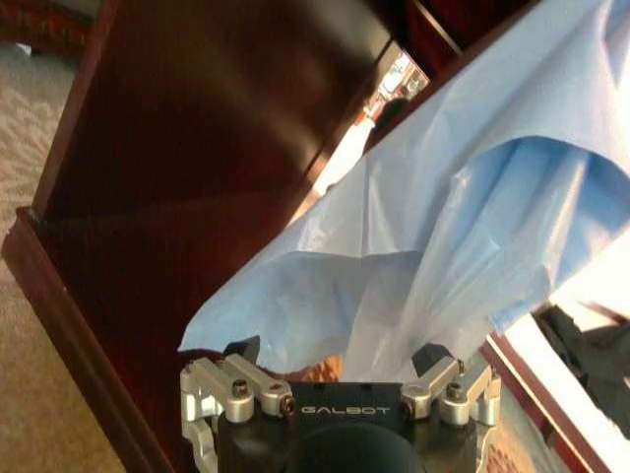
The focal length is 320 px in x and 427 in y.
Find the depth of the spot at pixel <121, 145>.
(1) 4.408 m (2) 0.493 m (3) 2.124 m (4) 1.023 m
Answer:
2
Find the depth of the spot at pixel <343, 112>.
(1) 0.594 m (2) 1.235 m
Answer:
2
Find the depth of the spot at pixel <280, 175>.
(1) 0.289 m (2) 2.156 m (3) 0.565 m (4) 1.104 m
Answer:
4
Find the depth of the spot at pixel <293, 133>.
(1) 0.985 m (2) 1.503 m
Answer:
1
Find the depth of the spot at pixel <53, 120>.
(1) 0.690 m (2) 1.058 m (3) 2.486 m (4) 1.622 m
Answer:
1
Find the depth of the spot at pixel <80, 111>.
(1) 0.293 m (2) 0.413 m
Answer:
2
